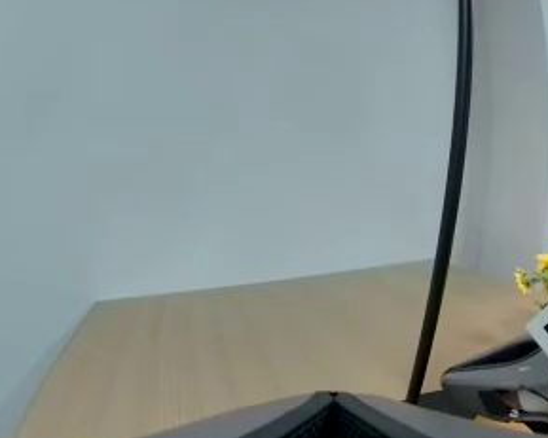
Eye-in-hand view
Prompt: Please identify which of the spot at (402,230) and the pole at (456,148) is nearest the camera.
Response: pole at (456,148)

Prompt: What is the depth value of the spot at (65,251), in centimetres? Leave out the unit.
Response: 57.4

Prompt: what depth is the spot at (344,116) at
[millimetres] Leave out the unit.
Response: 715

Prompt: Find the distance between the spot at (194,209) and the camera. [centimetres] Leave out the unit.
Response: 64.2

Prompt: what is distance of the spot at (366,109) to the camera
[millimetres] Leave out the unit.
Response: 730

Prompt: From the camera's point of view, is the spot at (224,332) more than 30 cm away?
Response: Yes

